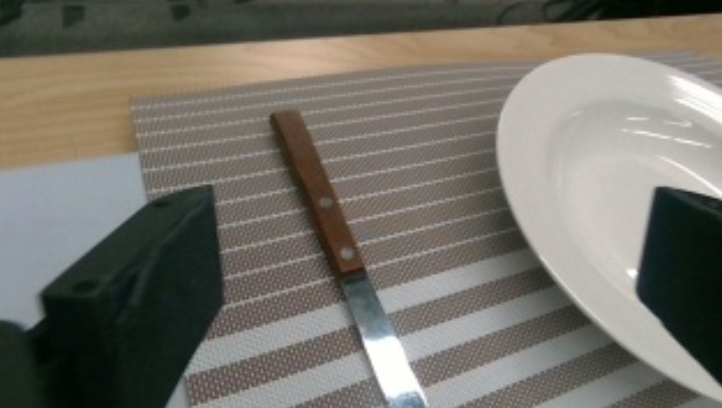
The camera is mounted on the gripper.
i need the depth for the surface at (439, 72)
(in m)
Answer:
The depth is 0.330 m.
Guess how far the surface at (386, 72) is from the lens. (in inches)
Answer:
Maybe 12.7 in.
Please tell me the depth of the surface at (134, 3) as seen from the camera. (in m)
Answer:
Depth: 1.389 m.
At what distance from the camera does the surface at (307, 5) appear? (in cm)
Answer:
Estimated at 152.4 cm.
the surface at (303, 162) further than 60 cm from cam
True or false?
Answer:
false
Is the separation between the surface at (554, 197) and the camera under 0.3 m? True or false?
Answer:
true
